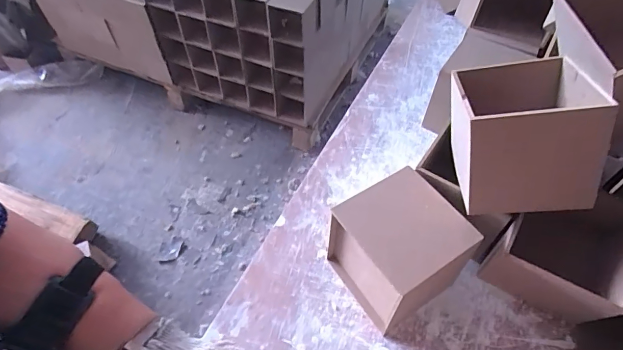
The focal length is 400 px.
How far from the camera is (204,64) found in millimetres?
1457

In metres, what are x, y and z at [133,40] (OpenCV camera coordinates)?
(-0.664, -0.503, 1.507)

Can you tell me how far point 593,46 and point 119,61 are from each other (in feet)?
5.540

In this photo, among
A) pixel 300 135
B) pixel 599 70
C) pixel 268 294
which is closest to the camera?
pixel 599 70

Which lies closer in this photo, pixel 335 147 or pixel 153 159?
pixel 335 147

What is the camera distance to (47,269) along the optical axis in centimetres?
32.1

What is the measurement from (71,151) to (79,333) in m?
1.455

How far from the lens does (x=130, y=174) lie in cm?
146.5

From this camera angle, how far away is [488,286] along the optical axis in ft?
1.551

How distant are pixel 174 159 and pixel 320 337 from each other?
1.223 meters

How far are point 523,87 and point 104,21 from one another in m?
1.535

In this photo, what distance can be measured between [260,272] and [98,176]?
124.6 centimetres

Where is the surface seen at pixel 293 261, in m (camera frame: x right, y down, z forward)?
(-0.022, 0.105, 0.488)

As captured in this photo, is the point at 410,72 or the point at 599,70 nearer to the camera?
the point at 599,70

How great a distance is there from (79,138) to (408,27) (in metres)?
1.375

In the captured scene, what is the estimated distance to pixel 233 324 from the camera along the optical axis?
1.427ft

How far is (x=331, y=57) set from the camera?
4.698 feet

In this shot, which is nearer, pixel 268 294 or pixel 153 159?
pixel 268 294

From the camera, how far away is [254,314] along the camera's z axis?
1.463 feet

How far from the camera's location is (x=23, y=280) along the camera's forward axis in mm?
308

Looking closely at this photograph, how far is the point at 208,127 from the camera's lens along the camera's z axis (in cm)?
161.4

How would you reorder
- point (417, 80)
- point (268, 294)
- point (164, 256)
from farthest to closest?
point (164, 256)
point (417, 80)
point (268, 294)

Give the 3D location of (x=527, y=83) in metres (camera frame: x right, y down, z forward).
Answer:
(0.224, -0.095, 0.413)
